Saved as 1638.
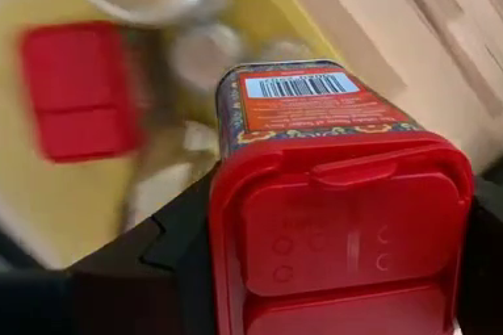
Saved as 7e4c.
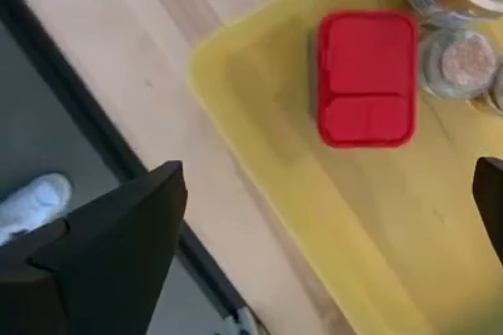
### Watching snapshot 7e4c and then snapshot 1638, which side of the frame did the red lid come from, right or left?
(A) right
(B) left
A

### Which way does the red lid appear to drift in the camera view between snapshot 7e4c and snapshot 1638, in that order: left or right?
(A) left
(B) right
A

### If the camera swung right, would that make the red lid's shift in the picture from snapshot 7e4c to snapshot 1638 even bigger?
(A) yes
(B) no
A

